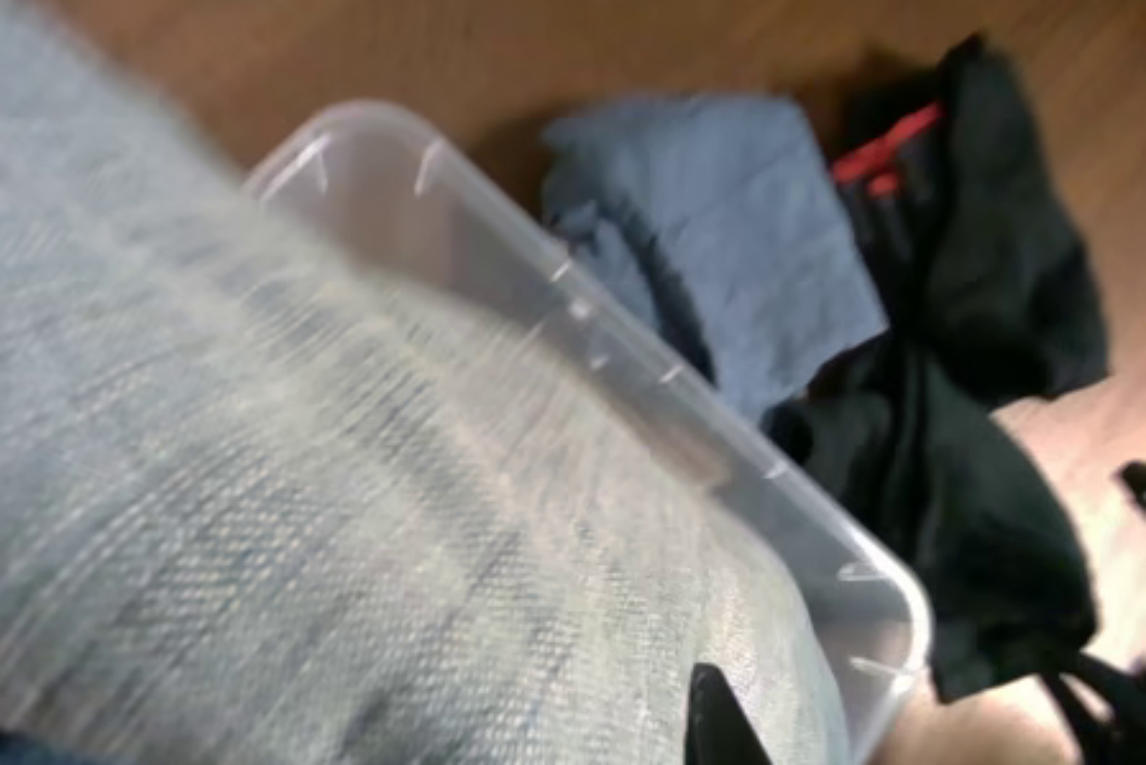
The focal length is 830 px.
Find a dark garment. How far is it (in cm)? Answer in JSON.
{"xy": [891, 436], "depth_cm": 42.5}
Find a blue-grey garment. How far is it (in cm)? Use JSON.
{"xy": [691, 208], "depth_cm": 38.4}
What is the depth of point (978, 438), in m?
0.437
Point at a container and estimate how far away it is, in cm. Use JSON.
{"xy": [369, 172], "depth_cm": 28.2}
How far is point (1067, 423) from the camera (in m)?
0.519
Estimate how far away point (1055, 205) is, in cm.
45.8
